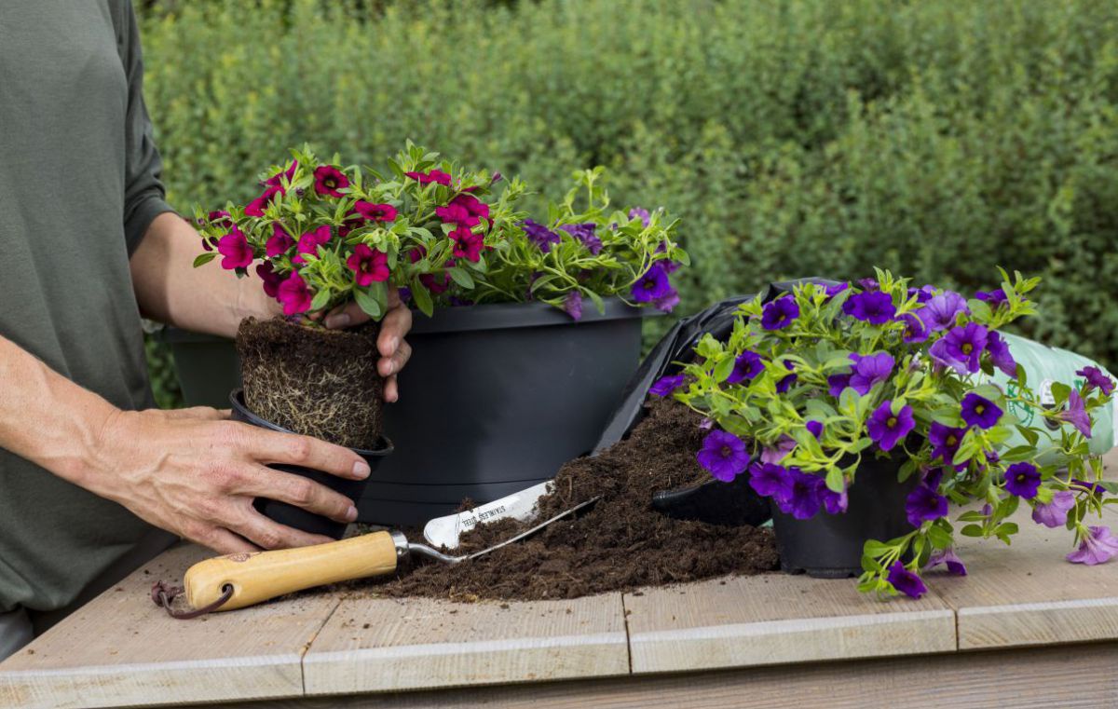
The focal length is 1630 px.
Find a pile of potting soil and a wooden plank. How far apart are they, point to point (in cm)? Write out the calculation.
Pile of potting soil: pixel (603, 530), depth ≈ 110.2 cm
Wooden plank: pixel (464, 643), depth ≈ 95.3 cm
Offset in the image plane ≈ 9.9 cm
Depth offset = 110.2 - 95.3 = 14.9 cm
Total distance = √(offset in the image plane² + depth offset²) = √(9.9² + 14.9²) = 17.9 cm
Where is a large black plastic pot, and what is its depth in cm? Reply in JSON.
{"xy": [498, 403], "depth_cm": 119.7}
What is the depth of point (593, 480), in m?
1.13
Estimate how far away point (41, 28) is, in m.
1.24
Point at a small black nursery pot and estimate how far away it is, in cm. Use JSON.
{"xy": [313, 474], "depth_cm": 108.9}
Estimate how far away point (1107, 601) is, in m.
0.96
